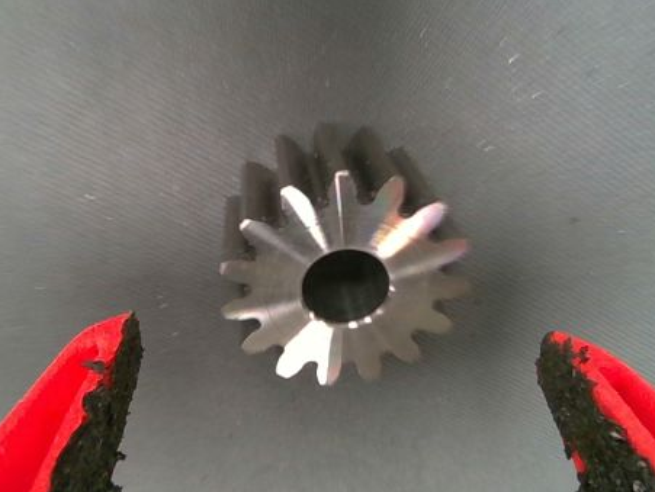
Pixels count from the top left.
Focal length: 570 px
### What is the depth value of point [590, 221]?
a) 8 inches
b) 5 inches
b)

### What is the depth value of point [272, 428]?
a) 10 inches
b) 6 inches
b)

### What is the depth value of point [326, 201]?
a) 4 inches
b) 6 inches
a)

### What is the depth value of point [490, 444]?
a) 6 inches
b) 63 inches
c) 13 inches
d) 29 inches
a)

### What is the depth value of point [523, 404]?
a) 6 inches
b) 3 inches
a)

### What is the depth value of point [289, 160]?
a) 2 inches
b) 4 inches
b)

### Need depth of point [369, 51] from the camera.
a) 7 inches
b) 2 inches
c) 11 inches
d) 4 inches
d)

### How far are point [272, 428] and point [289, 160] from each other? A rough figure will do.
3 inches

